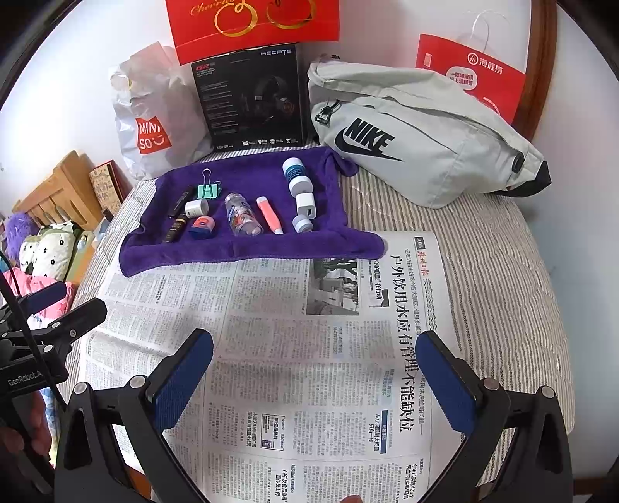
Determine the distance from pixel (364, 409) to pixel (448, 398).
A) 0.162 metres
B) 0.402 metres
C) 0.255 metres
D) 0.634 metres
A)
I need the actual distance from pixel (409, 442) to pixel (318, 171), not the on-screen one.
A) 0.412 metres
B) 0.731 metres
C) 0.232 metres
A)
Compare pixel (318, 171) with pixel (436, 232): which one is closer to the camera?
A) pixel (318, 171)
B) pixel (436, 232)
B)
